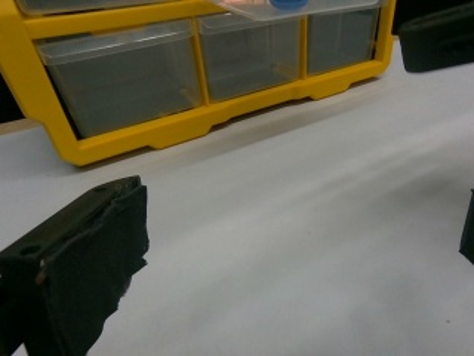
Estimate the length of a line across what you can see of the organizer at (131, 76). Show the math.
True span ≈ 34.3 cm
Opposite edges: (8, 82), (354, 82)
Span in pixels = 354 − 8 = 346 px
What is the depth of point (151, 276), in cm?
18.9
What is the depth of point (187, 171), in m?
0.276
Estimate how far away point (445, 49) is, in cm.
15.9
